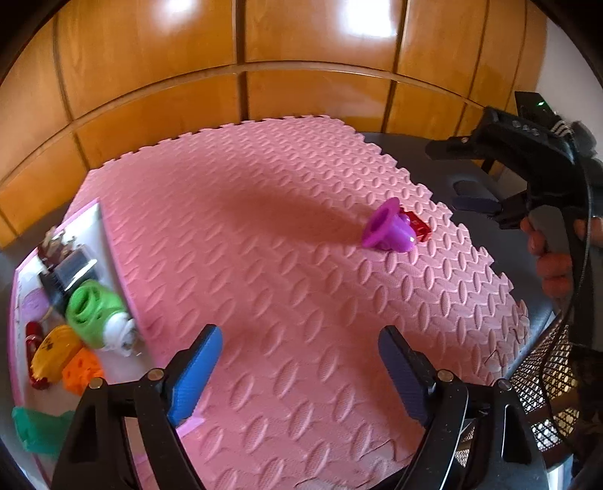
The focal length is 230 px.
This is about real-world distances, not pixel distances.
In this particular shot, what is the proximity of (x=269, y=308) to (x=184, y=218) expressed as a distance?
0.148 metres

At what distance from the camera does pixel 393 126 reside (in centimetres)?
54.9

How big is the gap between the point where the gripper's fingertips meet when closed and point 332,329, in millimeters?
50

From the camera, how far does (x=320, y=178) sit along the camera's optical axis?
0.968 ft

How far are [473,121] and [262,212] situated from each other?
3.144 feet

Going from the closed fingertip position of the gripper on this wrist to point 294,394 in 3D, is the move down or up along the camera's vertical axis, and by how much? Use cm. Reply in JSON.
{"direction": "down", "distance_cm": 5.4}

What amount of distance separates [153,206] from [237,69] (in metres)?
0.324

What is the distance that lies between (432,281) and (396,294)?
0.047 meters

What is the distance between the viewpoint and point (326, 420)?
12.8 cm

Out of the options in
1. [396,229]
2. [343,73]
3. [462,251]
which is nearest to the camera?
[396,229]

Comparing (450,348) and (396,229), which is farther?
(396,229)

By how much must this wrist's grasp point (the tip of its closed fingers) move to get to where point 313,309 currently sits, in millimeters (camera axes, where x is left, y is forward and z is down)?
(-11, 51, 2)

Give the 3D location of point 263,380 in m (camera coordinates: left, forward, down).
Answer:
(0.025, 0.144, 0.080)

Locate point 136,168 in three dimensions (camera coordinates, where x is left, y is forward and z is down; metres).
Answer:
(0.287, 0.306, -0.166)

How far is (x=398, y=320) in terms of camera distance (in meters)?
0.178

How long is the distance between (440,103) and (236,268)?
2.591ft

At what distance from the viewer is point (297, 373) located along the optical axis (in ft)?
0.489

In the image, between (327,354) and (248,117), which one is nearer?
(327,354)

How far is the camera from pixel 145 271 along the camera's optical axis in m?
0.189

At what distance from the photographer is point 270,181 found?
0.284 metres

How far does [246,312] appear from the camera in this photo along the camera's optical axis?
0.176m

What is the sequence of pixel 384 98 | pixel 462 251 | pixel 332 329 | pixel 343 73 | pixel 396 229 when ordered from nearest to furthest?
pixel 332 329 < pixel 396 229 < pixel 462 251 < pixel 343 73 < pixel 384 98

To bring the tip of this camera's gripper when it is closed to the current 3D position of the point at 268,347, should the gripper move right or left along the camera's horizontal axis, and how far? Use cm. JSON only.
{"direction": "left", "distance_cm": 2.2}

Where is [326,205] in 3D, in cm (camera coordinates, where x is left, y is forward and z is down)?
(-3.0, 26.1, -6.7)

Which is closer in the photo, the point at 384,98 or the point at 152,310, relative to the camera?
the point at 152,310

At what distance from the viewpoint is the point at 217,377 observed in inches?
5.58

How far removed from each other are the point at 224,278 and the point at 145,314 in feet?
0.258
